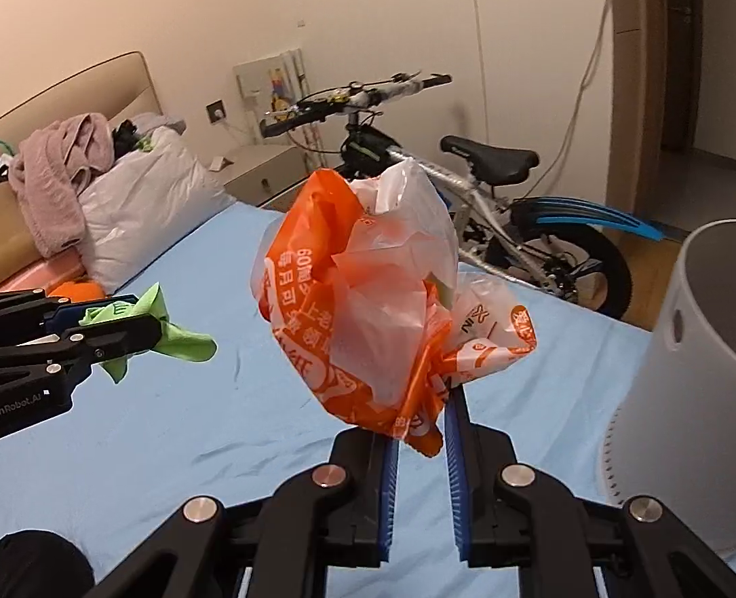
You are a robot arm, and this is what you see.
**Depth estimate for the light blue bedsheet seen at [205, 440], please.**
58 cm

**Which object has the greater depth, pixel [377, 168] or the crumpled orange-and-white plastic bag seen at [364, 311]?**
pixel [377, 168]

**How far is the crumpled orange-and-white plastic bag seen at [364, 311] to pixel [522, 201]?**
99 cm

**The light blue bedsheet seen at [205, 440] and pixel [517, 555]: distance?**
61 cm

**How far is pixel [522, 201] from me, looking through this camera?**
97 cm

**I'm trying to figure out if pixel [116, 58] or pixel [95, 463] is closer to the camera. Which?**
pixel [95, 463]

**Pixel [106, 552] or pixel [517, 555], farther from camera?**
pixel [106, 552]

